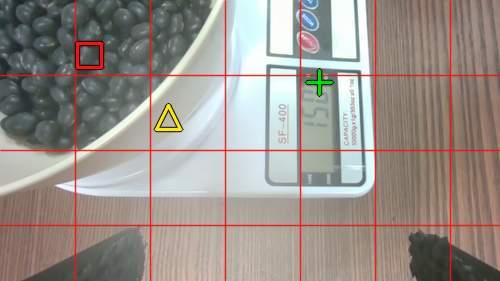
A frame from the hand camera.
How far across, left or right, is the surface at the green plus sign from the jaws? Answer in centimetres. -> Around 2.1 cm to the right.
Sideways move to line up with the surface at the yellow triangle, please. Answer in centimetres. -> 3.4 cm to the left.
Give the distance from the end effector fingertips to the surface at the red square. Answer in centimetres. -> Distance is 11.2 cm.
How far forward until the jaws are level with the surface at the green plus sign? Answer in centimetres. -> Approx. 9.4 cm.
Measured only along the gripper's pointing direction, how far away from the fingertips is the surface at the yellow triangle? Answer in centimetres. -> The surface at the yellow triangle: 1.1 cm.
